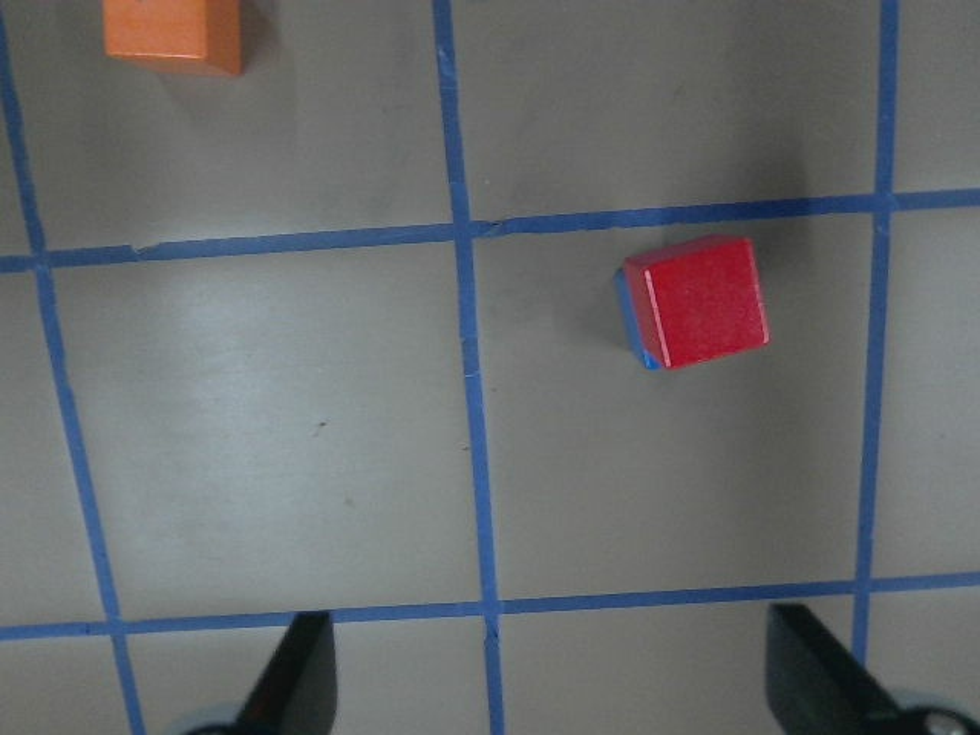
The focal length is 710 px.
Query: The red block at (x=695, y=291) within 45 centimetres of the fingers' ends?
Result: Yep.
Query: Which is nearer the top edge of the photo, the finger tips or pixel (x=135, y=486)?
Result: Pixel (x=135, y=486).
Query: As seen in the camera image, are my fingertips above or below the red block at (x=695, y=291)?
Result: Below.
